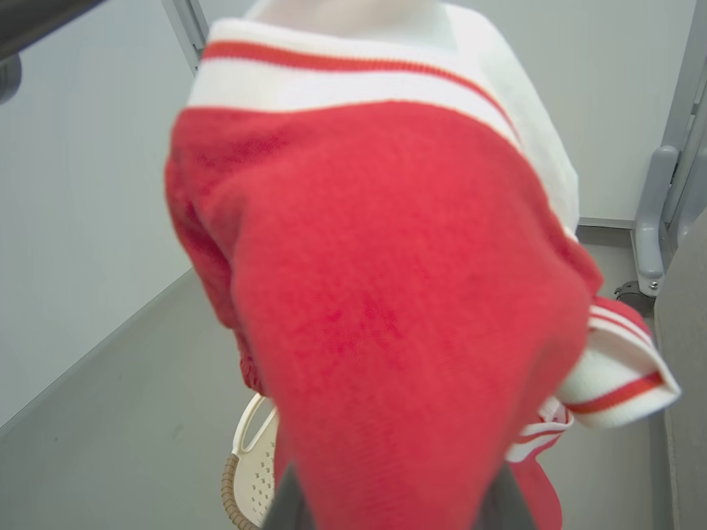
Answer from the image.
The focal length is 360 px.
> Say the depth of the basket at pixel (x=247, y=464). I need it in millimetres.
437 mm
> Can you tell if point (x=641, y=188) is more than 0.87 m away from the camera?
nope
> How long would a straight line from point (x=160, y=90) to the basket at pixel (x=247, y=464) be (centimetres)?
74.3 cm
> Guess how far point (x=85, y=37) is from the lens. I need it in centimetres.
65.0 cm
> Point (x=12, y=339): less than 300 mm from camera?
nope
